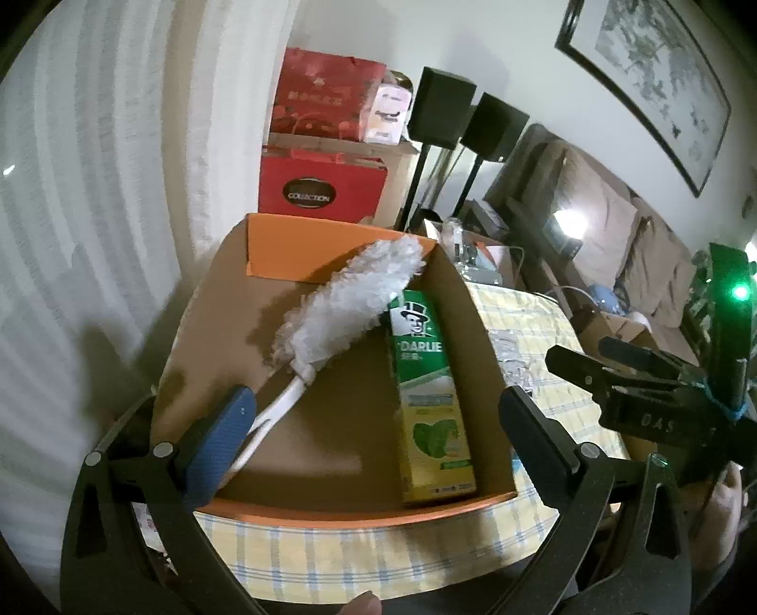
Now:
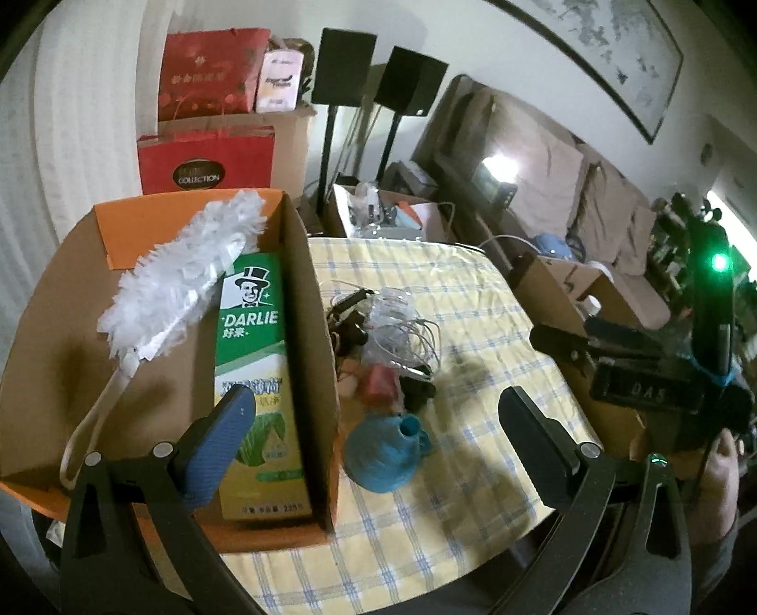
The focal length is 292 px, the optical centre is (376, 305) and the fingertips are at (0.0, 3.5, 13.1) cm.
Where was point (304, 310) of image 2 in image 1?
[466, 343]
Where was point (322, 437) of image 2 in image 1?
[487, 436]
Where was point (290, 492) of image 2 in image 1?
[463, 476]
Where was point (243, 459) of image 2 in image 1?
[430, 453]
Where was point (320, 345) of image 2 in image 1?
[488, 372]
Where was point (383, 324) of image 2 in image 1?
[506, 359]
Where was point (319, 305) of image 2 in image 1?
[487, 342]
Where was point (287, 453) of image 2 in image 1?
[460, 448]
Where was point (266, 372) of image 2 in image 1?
[440, 389]
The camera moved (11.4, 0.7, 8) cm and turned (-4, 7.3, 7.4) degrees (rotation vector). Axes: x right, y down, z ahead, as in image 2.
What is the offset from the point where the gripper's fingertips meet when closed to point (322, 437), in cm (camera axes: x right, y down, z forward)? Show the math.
In image 1: (487, 436)
Lens distortion: too large to triangulate
Estimated depth ≈ 16.3 cm
Right of the camera ≈ -3.3 cm
Down from the camera ≈ 8.0 cm
Offset = (right, down, depth) − fingertips = (-3.3, 8.0, 16.3) − (0.0, 3.5, 13.1) = (-3.3, 4.5, 3.2) cm
If I closed now, would that point be between the fingertips? no
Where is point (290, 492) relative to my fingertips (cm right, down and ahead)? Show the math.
In image 1: (463, 476)
Lens distortion: too large to triangulate
Estimated depth ≈ 14.3 cm
Right of the camera ≈ -5.1 cm
Down from the camera ≈ 11.2 cm
Offset = (right, down, depth) − fingertips = (-5.1, 11.2, 14.3) − (0.0, 3.5, 13.1) = (-5.1, 7.7, 1.2) cm
If I closed now, would that point be between the fingertips? no
